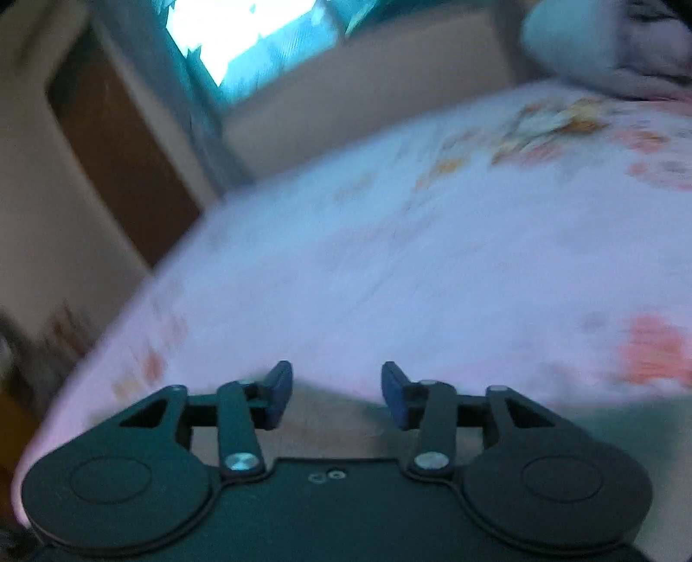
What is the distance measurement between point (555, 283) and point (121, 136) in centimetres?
234.5

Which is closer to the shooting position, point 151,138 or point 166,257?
point 151,138

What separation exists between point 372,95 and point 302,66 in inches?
15.11

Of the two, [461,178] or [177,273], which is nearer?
[461,178]

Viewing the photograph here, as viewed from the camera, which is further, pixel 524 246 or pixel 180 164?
pixel 180 164

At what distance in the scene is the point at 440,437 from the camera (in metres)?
0.067

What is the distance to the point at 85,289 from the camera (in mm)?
1741

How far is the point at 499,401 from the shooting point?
0.080m

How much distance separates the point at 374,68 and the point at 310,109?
38.8 cm

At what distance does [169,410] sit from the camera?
76 millimetres

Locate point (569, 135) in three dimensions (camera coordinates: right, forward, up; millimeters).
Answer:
(391, 393, 274)

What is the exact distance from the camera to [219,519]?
41 mm

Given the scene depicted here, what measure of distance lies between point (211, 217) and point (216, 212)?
31 mm

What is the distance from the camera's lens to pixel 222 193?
5.247 feet

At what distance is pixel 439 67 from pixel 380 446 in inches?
63.23

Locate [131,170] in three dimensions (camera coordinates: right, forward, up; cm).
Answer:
(-141.3, 171.7, 85.5)

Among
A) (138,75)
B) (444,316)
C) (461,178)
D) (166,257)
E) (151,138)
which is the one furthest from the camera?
(166,257)

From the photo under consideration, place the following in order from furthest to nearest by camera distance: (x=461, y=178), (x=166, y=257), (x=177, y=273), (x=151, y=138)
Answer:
(x=166, y=257)
(x=151, y=138)
(x=177, y=273)
(x=461, y=178)

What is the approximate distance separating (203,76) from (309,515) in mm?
2050

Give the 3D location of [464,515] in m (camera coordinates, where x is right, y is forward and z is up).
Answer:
(0.021, 0.042, -0.037)

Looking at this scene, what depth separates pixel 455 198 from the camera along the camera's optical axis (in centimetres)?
40.4

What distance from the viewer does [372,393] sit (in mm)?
230

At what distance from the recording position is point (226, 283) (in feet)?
1.886
